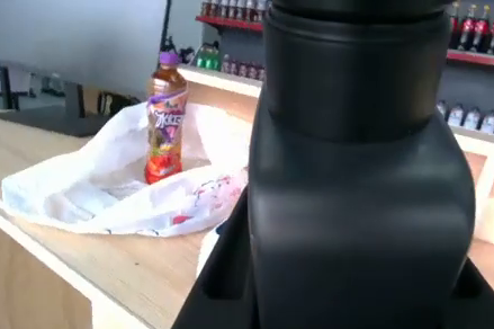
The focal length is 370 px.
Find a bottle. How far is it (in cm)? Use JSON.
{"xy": [167, 83], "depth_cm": 54.5}
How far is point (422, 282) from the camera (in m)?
0.06
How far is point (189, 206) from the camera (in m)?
0.46
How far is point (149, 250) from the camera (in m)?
0.42
